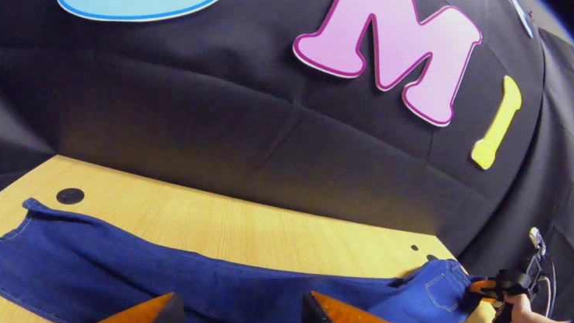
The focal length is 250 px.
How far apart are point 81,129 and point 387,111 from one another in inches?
22.03

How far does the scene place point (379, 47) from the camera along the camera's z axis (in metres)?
0.34

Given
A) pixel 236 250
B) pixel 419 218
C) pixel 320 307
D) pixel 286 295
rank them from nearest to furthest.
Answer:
pixel 320 307, pixel 286 295, pixel 236 250, pixel 419 218

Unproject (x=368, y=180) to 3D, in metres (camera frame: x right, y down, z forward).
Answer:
(0.174, 0.042, 0.509)

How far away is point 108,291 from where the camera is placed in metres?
0.19

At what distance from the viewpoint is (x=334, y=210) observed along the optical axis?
572mm

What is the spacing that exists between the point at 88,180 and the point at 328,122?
0.48 m

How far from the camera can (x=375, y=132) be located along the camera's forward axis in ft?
1.41

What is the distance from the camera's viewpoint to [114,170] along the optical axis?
0.45 metres

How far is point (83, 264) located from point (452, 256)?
0.94 m

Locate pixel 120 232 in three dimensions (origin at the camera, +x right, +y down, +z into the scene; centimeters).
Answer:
(-24.1, 11.6, 29.2)

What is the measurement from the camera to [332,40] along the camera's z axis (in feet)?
1.06

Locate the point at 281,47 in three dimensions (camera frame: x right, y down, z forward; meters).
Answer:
(-0.001, -0.182, 0.321)

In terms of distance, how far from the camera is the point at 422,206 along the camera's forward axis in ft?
1.94

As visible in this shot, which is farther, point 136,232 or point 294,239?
point 294,239

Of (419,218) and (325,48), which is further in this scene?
(419,218)

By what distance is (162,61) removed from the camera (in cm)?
29.9

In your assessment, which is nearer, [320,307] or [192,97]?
[320,307]

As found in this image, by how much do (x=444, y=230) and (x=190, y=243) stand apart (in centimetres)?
78.3

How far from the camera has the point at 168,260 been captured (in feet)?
0.94

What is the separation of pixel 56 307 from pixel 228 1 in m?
0.47

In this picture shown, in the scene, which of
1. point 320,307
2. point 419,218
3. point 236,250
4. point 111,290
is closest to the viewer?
point 320,307

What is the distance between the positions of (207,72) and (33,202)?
366mm
